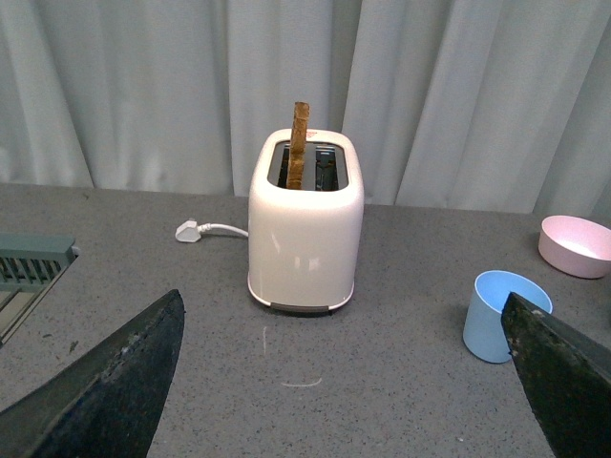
Q1. Please tell me the depth of the point at (x=232, y=67) as seen from the camera.
A1. ~588 millimetres

Q2. How much farther off is the point at (x=439, y=171) than the point at (x=104, y=366)?
A2. ~607 millimetres

Q3. Taking depth into account, what's the distance between the point at (x=439, y=171) and the point at (x=104, y=366)?
A3. ~680 millimetres

